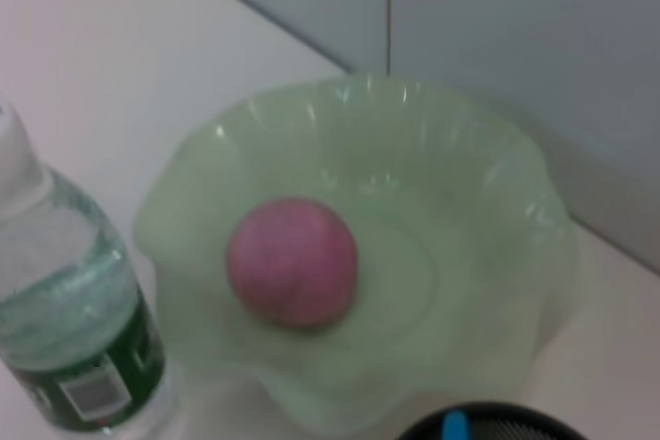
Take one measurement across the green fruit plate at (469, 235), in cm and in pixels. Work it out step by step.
True size ≈ 19.8 cm
Edges: (158, 299), (560, 199)
Size in pixels = √((560 − 158)² + (299 − 199)²) = 414 px
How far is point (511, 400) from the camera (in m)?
0.328
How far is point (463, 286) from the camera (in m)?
0.368
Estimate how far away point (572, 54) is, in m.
0.347
